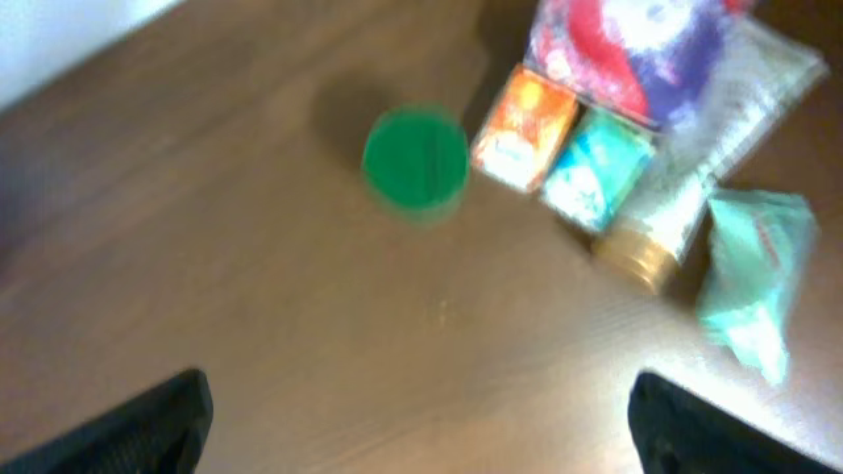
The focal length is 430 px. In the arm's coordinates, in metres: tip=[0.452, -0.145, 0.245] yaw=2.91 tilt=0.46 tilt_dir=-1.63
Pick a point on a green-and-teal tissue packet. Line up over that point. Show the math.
Green-and-teal tissue packet: at (765, 224)
Going straight down, the gripper lands at: (444, 285)
Gap right in the picture ≈ 0.226 m
Gap up in the picture ≈ 0.049 m
Picture right, in the arm's axes = (cos(yaw), sin(yaw)) = (cos(2.91), sin(2.91)) = (-0.973, 0.230)
Picture up, in the arm's axes = (-sin(yaw), cos(yaw)) = (-0.230, -0.973)
Move = gap right × picture right + gap up × picture up = 0.226 × (-0.973, 0.230) + 0.049 × (-0.230, -0.973) = (-0.231, 0.004) m
Target = tip + move = (0.452, -0.145) + (-0.231, 0.004) = (0.221, -0.141) m
Length of the move = √((-0.231)² + 0.004²) = 0.231 m
Already lined up (within 0.02 m)? 0.231 ≥ 0.02, so no
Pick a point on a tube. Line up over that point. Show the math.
Tube: at (768, 71)
Going straight down, the gripper lands at: (444, 285)
Gap right in the picture ≈ 0.226 m
Gap up in the picture ≈ 0.156 m
Picture right, in the arm's axes = (cos(yaw), sin(yaw)) = (cos(2.91), sin(2.91)) = (-0.973, 0.230)
Picture up, in the arm's axes = (-sin(yaw), cos(yaw)) = (-0.230, -0.973)
Move = gap right × picture right + gap up × picture up = 0.226 × (-0.973, 0.230) + 0.156 × (-0.230, -0.973) = (-0.256, -0.100) m
Target = tip + move = (0.452, -0.145) + (-0.256, -0.100) = (0.196, -0.245) m
Length of the move = √((-0.256)² + (-0.100)²) = 0.275 m
Already lined up (within 0.02 m)? 0.275 ≥ 0.02, so no
